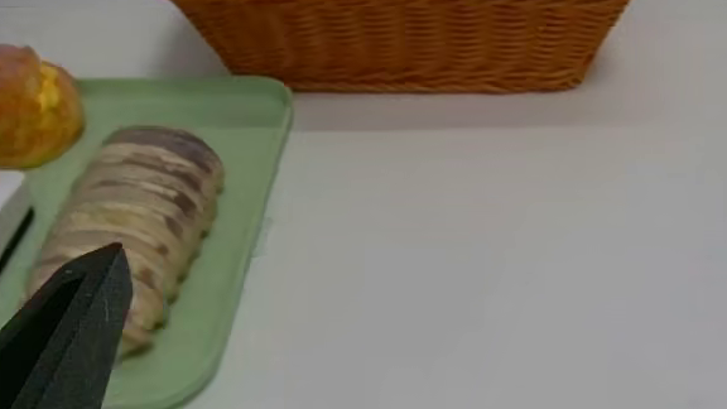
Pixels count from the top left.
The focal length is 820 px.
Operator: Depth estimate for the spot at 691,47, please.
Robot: 20.9 in
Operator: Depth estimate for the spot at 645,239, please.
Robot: 15.5 in
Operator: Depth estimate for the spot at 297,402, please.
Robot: 13.0 in
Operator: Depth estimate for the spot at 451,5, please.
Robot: 17.8 in
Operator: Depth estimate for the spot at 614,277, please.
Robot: 14.7 in
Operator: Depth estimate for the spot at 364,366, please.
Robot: 13.5 in
